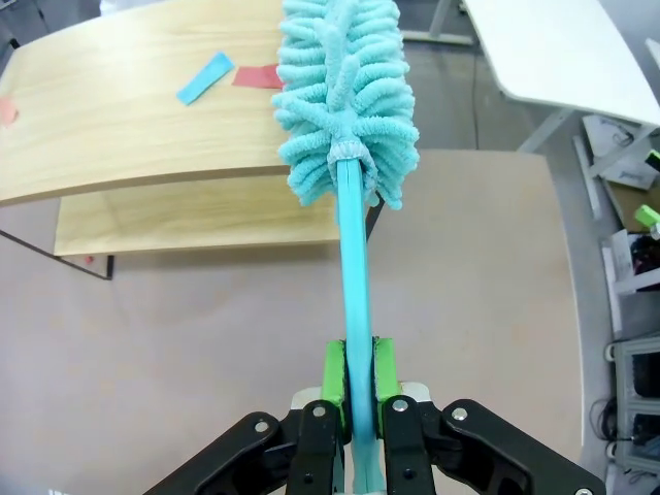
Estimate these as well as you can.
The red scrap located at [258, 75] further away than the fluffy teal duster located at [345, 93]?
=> yes
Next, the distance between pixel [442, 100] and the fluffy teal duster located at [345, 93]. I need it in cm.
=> approximately 172.9 cm
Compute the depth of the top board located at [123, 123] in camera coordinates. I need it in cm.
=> approximately 23.6 cm
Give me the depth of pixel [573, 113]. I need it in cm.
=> approximately 174.7 cm
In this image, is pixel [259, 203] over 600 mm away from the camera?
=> no
